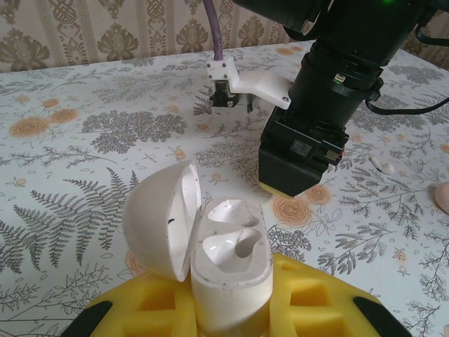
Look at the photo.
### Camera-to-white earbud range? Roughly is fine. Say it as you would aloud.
Thirty-four centimetres.

